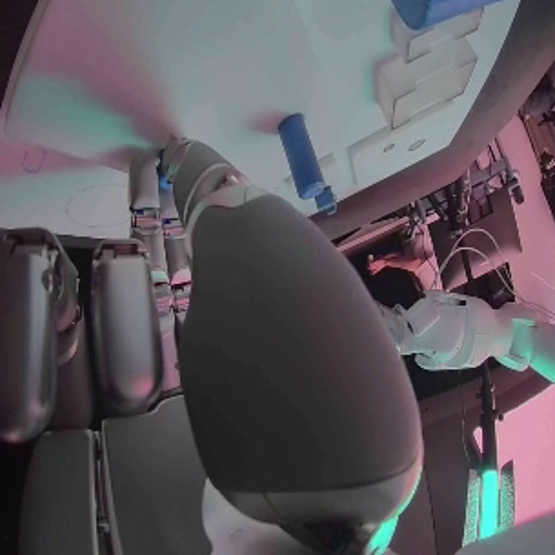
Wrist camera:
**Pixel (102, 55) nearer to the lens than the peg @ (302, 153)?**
Yep.

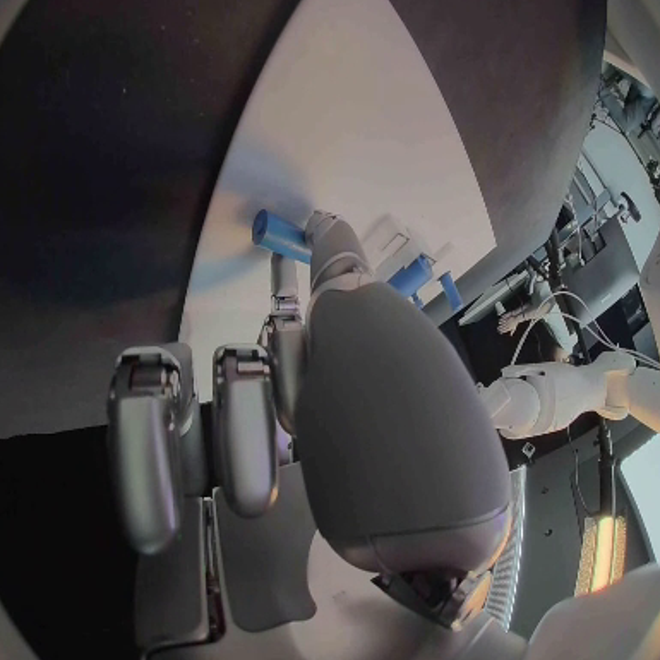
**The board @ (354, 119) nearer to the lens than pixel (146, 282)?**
Yep.

